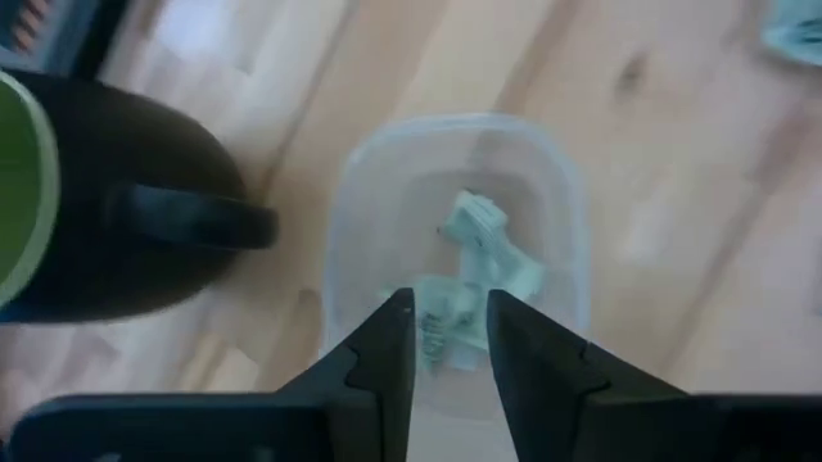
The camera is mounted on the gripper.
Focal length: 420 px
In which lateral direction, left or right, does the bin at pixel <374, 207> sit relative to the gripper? Left, as far as I can tell.
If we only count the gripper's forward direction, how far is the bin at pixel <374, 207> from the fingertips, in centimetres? Around 10.7 centimetres to go.
